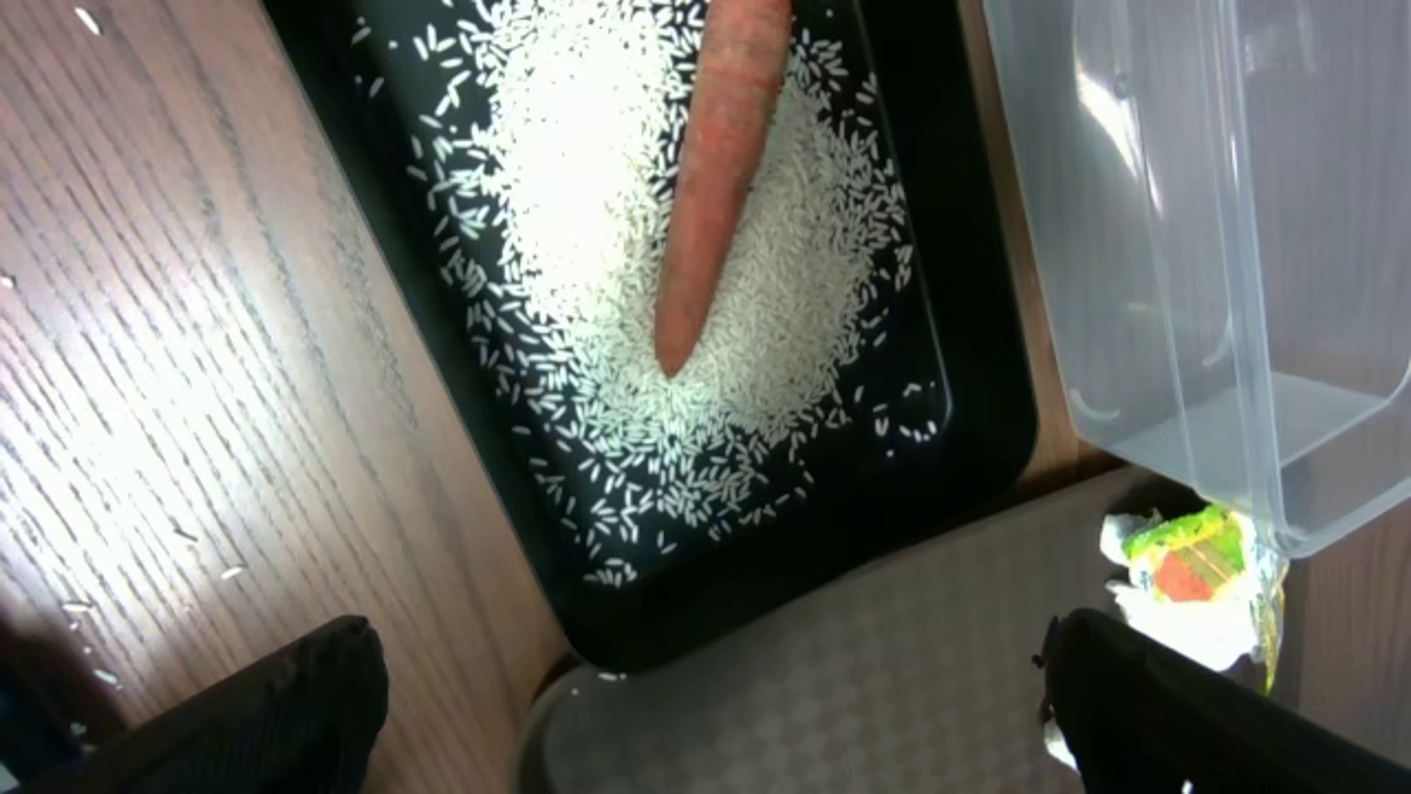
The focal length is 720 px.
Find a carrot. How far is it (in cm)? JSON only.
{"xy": [741, 58], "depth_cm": 21.5}
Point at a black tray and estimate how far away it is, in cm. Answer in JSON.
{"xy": [905, 488], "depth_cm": 29.5}
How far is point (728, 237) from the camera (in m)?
0.241
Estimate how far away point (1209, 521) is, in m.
0.326
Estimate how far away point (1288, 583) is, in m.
0.396
